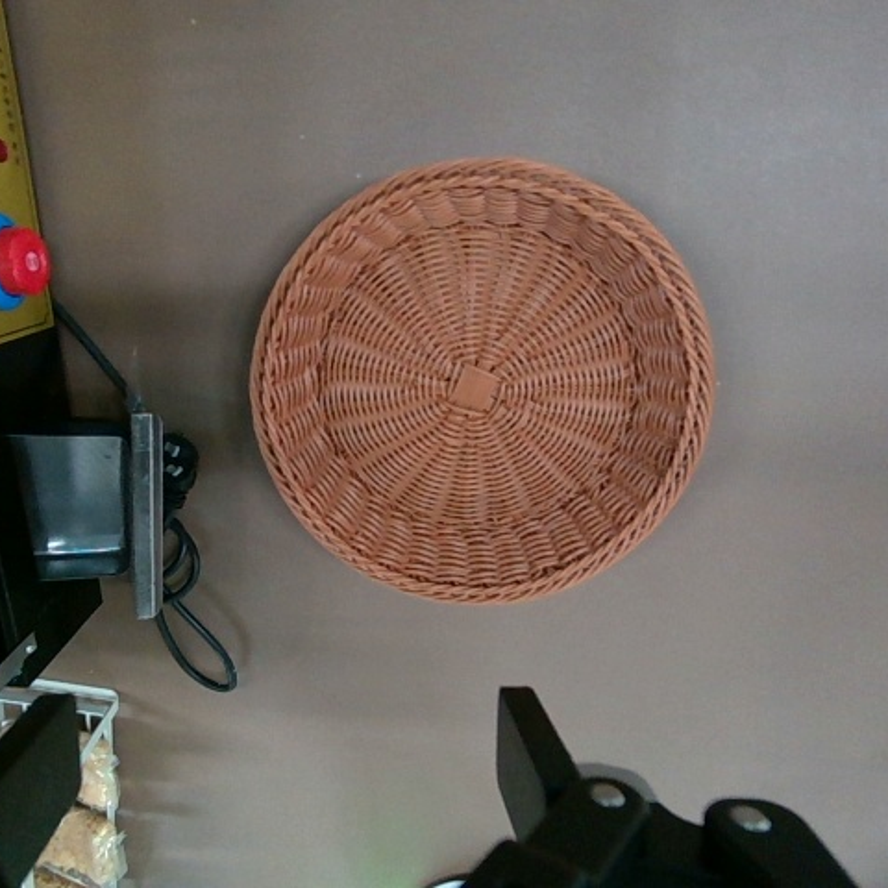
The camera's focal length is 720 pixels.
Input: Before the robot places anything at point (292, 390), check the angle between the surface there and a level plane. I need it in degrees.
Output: 54
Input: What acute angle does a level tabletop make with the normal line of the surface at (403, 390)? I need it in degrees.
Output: 89
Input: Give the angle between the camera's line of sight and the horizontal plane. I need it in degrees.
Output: 71
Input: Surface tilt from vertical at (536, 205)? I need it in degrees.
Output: 28
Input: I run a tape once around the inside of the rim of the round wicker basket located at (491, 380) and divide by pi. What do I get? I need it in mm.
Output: 275
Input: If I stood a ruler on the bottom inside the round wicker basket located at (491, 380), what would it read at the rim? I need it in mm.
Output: 44
